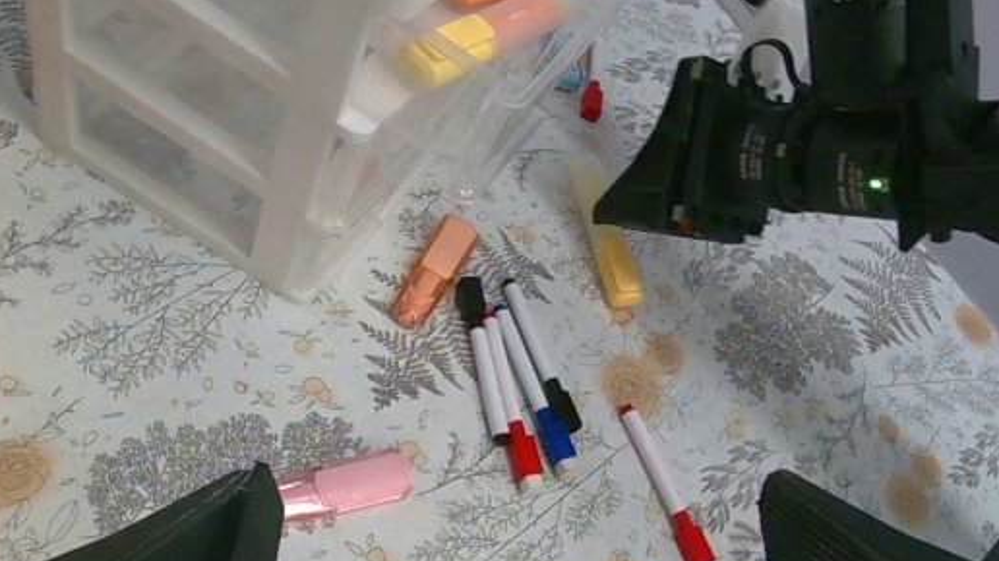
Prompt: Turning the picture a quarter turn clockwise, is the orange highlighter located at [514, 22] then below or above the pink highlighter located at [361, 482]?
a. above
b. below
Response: b. below

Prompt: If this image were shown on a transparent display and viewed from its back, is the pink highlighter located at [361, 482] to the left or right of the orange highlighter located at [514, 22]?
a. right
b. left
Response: a. right

